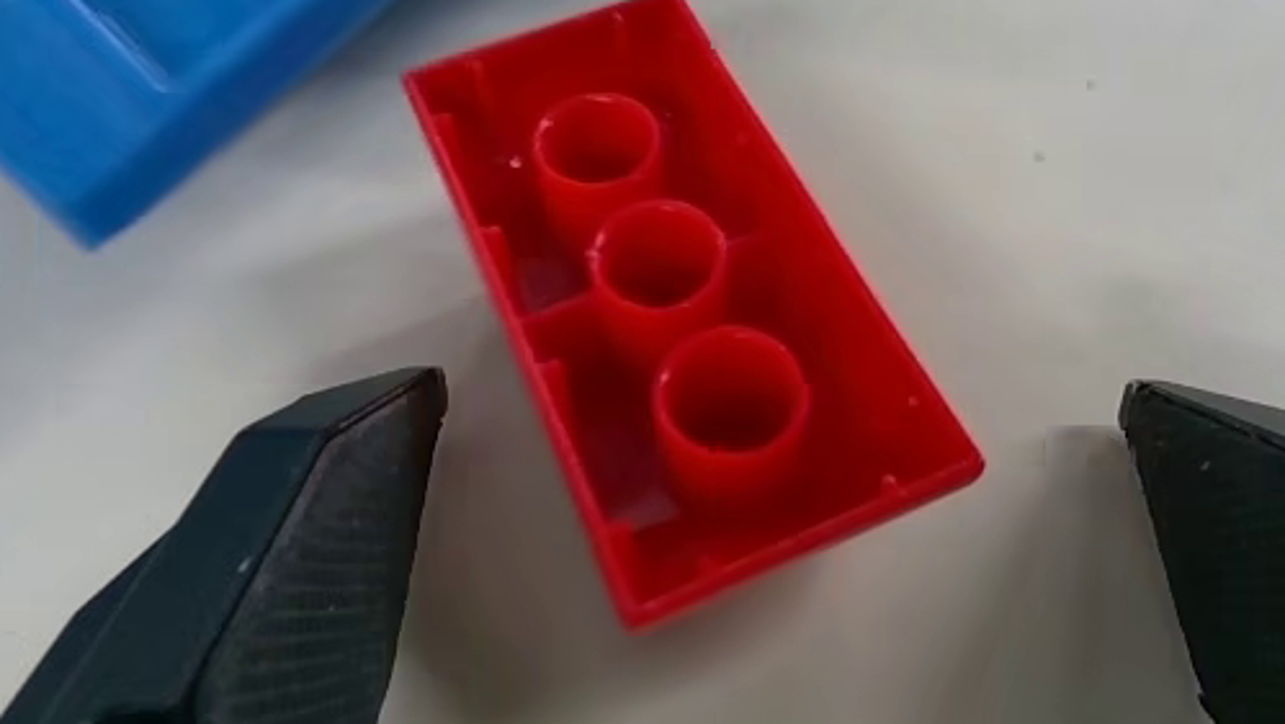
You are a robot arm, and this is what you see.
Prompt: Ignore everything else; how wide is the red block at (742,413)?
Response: About 1.2 inches across.

